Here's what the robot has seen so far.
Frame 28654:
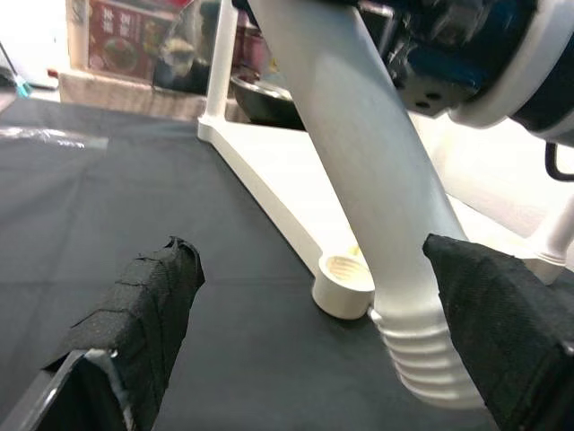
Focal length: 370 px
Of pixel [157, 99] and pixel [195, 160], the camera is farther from pixel [157, 99].
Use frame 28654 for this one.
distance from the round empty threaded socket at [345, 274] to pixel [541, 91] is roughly 0.229 m
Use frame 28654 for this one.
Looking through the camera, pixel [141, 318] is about 0.068 m away.
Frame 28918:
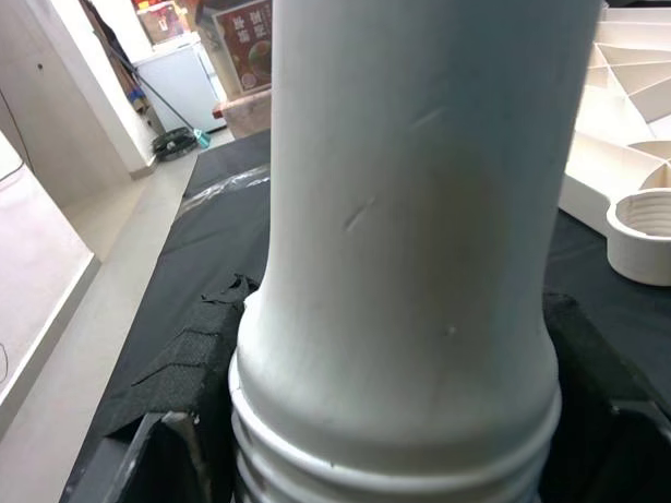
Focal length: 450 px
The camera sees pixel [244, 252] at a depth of 0.446 m.
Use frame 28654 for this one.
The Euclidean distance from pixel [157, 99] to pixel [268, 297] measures 0.957 m.
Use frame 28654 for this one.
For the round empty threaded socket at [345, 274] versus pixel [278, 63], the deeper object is the round empty threaded socket at [345, 274].
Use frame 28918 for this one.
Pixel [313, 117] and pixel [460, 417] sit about 0.041 m from each other.
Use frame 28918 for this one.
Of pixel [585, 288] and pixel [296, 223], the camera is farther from pixel [585, 288].
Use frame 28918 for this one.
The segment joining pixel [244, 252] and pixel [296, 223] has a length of 0.397 m.
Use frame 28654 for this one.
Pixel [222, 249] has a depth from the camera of 0.381 m.
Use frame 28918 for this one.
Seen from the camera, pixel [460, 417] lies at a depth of 0.055 m.
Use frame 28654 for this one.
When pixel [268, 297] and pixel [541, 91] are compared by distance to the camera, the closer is pixel [541, 91].
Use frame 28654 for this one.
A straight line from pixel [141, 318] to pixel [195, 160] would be 0.562 m long.
